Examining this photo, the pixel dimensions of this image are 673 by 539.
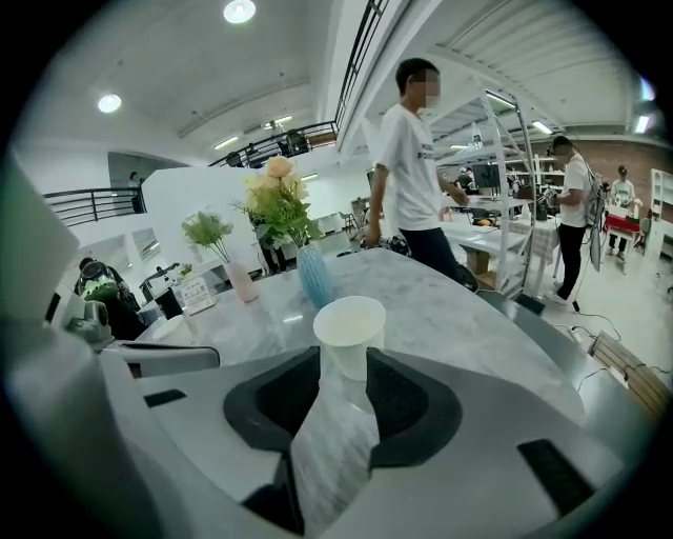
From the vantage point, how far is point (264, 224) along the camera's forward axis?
245 mm

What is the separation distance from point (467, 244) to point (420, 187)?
1.15 meters

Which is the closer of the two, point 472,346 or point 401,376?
point 401,376

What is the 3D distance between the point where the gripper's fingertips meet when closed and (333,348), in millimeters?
24

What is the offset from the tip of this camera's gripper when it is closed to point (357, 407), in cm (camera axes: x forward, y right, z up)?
(2.0, 2.3, -7.9)

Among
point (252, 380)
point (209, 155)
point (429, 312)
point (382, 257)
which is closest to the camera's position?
point (252, 380)

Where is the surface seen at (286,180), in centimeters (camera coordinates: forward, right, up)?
(24.0, -9.2, 15.6)

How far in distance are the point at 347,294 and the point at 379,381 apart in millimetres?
244

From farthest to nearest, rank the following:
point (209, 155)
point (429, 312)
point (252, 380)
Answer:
point (209, 155)
point (429, 312)
point (252, 380)

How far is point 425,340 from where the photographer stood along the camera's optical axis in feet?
0.57

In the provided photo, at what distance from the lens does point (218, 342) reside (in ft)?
0.90

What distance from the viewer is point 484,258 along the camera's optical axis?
4.335 ft

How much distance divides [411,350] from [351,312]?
9.2 cm

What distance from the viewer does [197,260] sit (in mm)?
2990

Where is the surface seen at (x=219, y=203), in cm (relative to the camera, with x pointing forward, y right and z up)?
(280.6, -264.3, 149.6)

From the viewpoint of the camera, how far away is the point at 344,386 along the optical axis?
15.0 cm

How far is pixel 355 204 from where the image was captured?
5.24 m

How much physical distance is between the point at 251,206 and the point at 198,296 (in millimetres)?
458

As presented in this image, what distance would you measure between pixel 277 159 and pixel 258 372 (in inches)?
11.37

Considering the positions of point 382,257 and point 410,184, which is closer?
point 382,257

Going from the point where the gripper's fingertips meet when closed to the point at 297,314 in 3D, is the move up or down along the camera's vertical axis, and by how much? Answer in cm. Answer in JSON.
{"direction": "down", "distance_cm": 3.2}

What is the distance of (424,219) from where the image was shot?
67.6 centimetres

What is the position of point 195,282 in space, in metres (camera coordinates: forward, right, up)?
(0.457, -0.528, -0.037)

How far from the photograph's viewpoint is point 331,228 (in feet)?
17.64

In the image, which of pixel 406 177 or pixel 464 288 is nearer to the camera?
pixel 464 288

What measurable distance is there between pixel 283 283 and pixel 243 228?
3387 millimetres

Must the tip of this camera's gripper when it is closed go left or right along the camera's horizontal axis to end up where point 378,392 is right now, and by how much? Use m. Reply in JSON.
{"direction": "right", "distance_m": 0.031}
